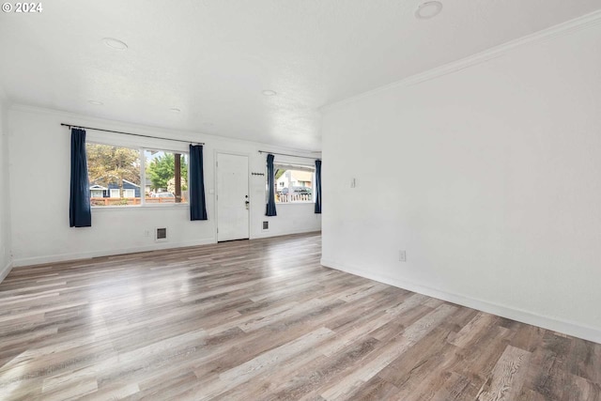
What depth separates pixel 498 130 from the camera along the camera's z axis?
2543 mm

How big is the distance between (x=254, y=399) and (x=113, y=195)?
16.5 feet

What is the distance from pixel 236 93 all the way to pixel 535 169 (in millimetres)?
3408

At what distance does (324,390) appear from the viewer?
5.18ft

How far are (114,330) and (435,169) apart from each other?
347 cm

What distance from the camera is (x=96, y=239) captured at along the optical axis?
4.87 meters

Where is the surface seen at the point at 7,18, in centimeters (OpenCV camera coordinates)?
(-227, -141, 208)

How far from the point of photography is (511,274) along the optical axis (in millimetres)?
2486

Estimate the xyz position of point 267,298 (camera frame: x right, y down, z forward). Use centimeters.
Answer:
(-37, 108, 297)

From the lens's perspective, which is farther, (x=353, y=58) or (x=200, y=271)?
(x=200, y=271)

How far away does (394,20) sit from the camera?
2.12 meters

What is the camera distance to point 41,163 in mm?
4395

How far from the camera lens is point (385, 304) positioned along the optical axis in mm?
2801

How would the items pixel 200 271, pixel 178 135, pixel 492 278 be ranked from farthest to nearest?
pixel 178 135 → pixel 200 271 → pixel 492 278

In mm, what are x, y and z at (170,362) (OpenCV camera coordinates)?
(-883, 1103, 1829)

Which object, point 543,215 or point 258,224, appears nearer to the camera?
point 543,215

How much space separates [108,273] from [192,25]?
354 centimetres

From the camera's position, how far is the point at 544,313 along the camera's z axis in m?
2.31

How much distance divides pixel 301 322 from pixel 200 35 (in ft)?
8.77

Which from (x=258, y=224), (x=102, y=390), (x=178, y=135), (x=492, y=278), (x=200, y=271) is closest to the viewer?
(x=102, y=390)

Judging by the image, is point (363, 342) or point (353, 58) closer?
point (363, 342)

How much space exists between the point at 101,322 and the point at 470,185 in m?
3.73

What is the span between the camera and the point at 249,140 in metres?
6.71
